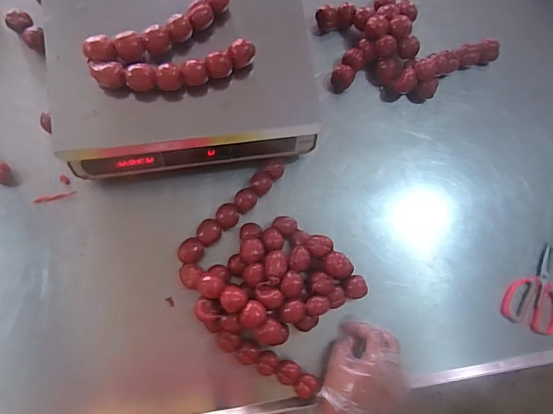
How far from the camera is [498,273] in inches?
26.06

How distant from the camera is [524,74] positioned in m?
0.70

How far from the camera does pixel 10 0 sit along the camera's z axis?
2.243 ft

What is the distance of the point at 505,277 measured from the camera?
0.66 meters

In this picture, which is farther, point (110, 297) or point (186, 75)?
point (110, 297)

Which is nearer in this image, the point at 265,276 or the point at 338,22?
the point at 265,276

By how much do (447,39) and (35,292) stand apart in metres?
0.77

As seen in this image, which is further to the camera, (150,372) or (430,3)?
(430,3)

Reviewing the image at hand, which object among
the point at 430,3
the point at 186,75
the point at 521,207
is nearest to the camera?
the point at 186,75

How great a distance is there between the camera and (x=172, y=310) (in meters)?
0.61

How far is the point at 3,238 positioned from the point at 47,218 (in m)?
0.07

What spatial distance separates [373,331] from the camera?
0.57 m

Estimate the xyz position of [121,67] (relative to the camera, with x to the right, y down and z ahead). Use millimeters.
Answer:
(-194, -175, 540)

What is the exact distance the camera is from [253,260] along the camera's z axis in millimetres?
585

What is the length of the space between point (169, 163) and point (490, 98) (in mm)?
533

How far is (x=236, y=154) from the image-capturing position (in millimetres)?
612

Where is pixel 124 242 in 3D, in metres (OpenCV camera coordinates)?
(-0.224, 0.053, 0.616)

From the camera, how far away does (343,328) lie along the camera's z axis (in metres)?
0.61

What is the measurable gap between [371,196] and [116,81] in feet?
1.30

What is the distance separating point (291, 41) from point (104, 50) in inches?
9.65

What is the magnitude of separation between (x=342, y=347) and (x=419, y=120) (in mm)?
385

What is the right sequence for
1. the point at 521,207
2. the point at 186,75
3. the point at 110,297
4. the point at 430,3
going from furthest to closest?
the point at 430,3 → the point at 521,207 → the point at 110,297 → the point at 186,75

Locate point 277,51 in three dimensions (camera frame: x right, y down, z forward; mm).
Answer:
(1, -214, 596)
